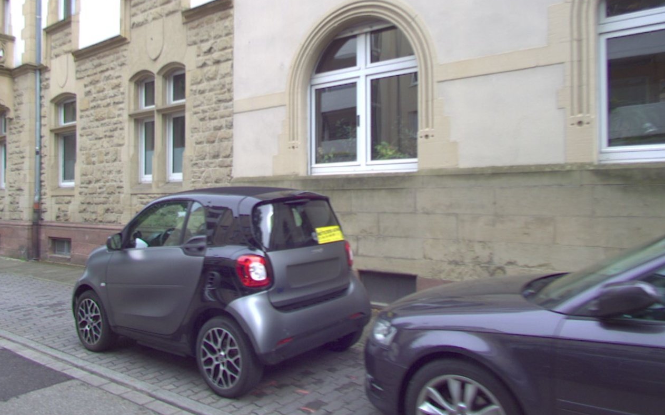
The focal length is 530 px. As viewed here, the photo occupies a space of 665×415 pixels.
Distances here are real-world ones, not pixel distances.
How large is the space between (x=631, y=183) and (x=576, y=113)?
2.71ft

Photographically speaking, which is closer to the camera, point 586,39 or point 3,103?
point 586,39

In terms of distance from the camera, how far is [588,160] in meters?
5.36

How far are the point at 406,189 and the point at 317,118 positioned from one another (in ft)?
6.32

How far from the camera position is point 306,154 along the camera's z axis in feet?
24.7

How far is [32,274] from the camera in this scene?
9286 millimetres

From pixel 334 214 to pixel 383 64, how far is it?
2868 millimetres

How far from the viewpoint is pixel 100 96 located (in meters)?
10.3

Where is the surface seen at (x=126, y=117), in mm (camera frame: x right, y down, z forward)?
(-4030, -1724, 9851)

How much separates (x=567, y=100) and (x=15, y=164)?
12.1 metres

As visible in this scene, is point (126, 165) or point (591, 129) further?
point (126, 165)

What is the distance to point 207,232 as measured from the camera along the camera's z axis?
4.01 metres

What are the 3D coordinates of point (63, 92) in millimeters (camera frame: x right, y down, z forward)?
(-6138, -2542, 11334)

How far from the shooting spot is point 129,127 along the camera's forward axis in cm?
985

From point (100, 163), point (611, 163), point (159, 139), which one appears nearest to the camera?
point (611, 163)

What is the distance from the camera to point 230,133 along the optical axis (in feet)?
26.9

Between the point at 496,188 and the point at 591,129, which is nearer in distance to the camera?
the point at 591,129

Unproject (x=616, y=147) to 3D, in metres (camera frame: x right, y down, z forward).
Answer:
(2.79, -0.59, 5.53)

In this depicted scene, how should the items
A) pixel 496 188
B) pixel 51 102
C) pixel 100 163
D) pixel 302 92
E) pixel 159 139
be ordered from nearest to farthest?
pixel 496 188, pixel 302 92, pixel 159 139, pixel 100 163, pixel 51 102

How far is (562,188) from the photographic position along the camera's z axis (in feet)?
18.0

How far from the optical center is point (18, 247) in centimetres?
1191

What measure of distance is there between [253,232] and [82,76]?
8.88 meters

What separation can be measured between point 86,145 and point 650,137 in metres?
9.85
